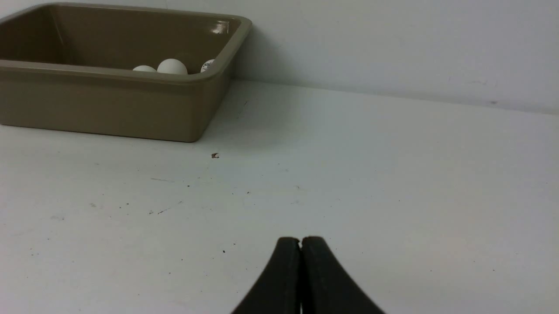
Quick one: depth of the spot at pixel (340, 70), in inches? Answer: 22.5 in.
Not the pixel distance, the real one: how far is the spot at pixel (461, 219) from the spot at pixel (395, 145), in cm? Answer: 12.9 cm.
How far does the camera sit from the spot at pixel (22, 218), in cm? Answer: 34.2 cm.
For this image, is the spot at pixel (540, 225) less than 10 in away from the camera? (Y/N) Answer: N.
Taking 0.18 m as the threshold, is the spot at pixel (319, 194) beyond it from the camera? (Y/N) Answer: Y.
